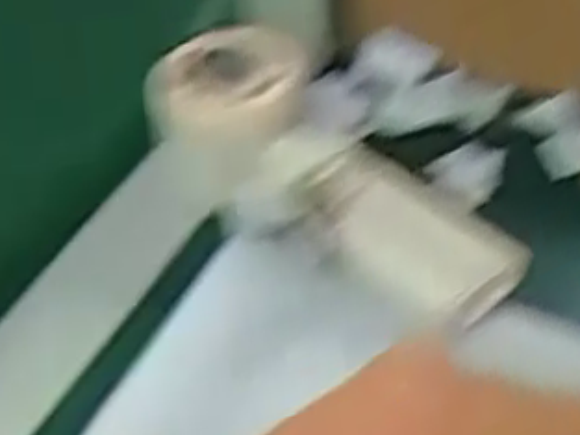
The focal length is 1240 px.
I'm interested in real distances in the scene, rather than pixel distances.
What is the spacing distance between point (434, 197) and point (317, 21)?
12.0 centimetres

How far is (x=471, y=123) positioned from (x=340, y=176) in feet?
0.298

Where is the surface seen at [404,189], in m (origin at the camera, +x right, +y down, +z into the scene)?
(0.046, -0.011, 0.498)

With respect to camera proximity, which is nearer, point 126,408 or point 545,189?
point 126,408

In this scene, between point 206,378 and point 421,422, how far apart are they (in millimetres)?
132

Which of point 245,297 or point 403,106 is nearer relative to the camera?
point 245,297

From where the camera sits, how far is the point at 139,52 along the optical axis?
3.306 feet

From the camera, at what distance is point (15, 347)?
469mm

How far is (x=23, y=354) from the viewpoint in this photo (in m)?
0.473

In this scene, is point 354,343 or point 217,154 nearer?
point 354,343

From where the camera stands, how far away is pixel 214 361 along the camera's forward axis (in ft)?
1.467

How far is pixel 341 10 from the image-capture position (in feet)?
1.958

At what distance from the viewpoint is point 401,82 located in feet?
1.883

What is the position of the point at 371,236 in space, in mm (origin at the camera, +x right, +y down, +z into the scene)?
(32, 7, 481)

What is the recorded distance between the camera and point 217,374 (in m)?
0.446

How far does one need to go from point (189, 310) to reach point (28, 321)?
6.9 cm

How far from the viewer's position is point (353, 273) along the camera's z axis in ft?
1.538

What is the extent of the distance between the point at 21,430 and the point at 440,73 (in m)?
0.250

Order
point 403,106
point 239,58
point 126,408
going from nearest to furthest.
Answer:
1. point 126,408
2. point 239,58
3. point 403,106

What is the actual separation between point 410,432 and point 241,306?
0.465 ft

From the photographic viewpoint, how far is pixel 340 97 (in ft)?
1.844

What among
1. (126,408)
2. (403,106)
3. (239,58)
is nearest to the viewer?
(126,408)

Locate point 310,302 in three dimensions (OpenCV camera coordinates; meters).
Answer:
(0.008, 0.032, 0.463)
